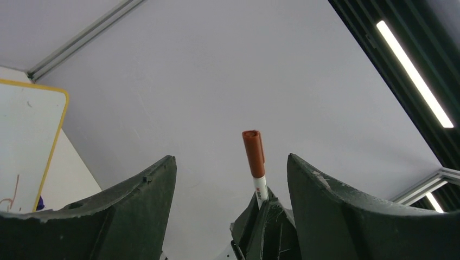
whats the distance to the whiteboard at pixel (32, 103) from the gripper fingers
=> approximately 0.391 m
